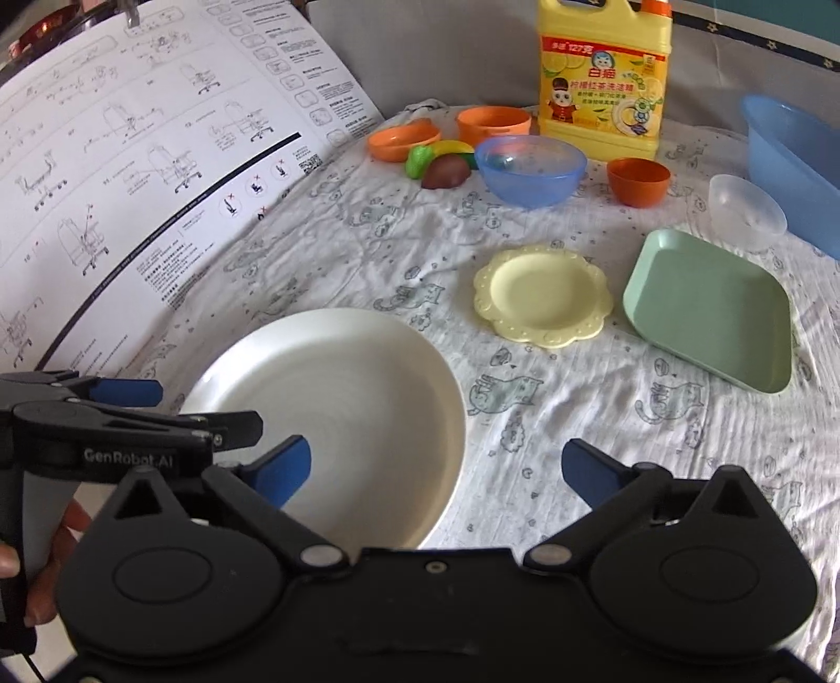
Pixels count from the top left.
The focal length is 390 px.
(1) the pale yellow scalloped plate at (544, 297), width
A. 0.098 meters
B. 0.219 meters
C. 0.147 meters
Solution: A
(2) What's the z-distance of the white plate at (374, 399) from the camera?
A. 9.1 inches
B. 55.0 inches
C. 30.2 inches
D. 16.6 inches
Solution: A
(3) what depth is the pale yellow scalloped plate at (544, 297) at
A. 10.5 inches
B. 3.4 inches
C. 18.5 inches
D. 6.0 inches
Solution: A
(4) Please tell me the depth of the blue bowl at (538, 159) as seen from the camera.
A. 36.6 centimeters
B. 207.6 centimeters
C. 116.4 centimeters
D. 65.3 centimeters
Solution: A
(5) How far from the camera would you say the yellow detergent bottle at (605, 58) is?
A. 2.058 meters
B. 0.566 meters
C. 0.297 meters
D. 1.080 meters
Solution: C
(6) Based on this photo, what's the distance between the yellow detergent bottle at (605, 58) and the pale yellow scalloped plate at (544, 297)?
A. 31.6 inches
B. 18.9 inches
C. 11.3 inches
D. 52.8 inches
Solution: C
